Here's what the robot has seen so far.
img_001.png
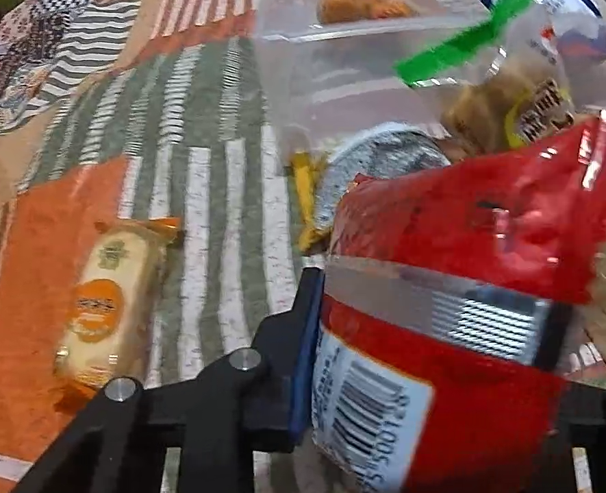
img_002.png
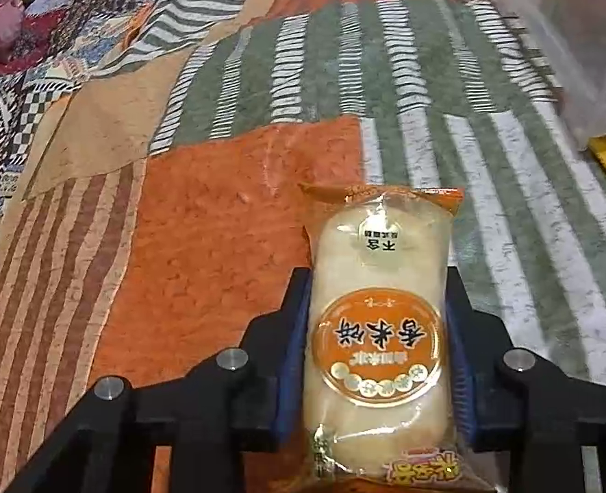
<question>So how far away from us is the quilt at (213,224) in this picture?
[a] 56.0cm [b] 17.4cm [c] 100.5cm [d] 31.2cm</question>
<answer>[b] 17.4cm</answer>
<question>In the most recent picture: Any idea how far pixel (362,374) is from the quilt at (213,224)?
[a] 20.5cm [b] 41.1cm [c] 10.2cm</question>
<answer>[c] 10.2cm</answer>
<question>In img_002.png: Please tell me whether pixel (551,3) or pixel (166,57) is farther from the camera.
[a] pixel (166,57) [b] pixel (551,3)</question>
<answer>[a] pixel (166,57)</answer>
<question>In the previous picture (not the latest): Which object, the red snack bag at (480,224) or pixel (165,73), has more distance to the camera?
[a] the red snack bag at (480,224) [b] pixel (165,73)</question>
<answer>[b] pixel (165,73)</answer>
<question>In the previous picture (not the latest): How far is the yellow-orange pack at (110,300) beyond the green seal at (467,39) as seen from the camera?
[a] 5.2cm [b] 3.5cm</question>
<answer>[b] 3.5cm</answer>
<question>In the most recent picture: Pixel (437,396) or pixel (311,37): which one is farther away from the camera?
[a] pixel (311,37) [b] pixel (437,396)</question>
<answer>[a] pixel (311,37)</answer>
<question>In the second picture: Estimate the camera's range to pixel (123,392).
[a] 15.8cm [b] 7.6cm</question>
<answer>[b] 7.6cm</answer>
